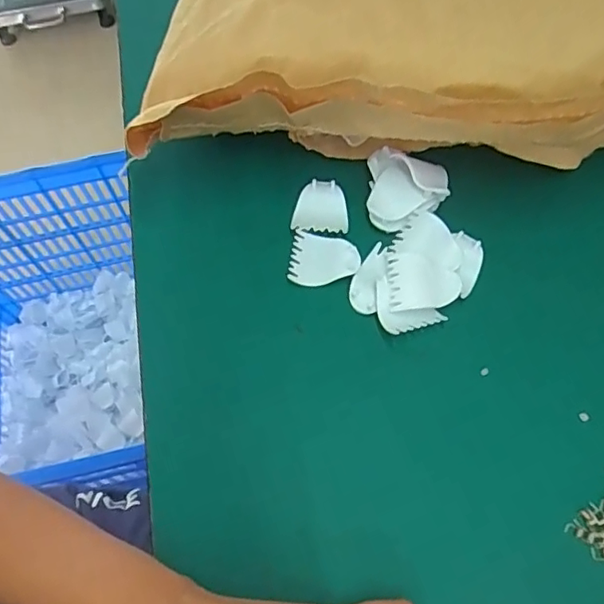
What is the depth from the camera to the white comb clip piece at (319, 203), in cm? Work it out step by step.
Opposite edges: (290, 223), (348, 223)
Real size parallel to the image plane ≈ 4.1 cm
Size in the image = 348 - 290 = 58 px
Focal length ≈ 560 px
Depth = focal length × real size / size in the image = 560 × 4.1 / 58 = 39.6 cm
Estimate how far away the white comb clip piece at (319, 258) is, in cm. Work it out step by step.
Opposite edges: (288, 262), (361, 262)
Real size parallel to the image plane ≈ 4.8 cm
Size in the image = 361 - 288 = 73 px
Depth = focal length × real size / size in the image = 560 × 4.8 / 73 = 36.8 cm
